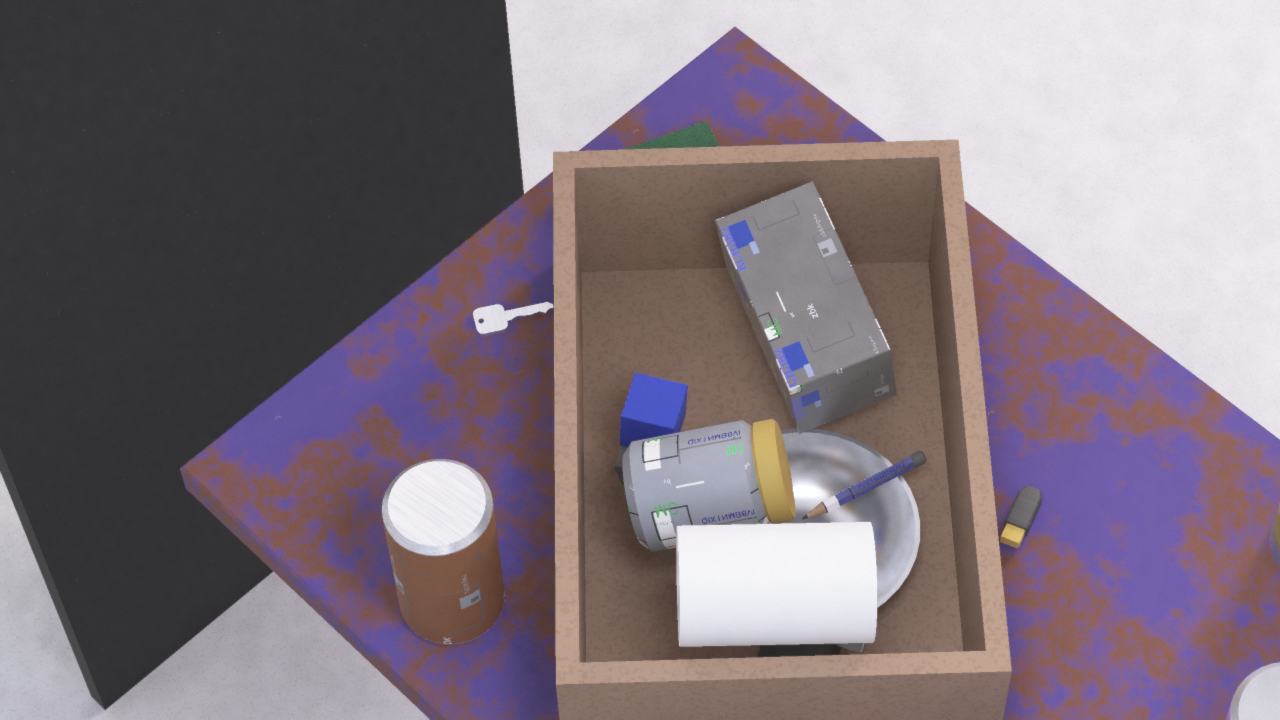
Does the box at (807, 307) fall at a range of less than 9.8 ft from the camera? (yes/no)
yes
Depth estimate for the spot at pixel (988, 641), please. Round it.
6 ft from the camera.
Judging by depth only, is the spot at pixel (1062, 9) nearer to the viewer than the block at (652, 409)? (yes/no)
no
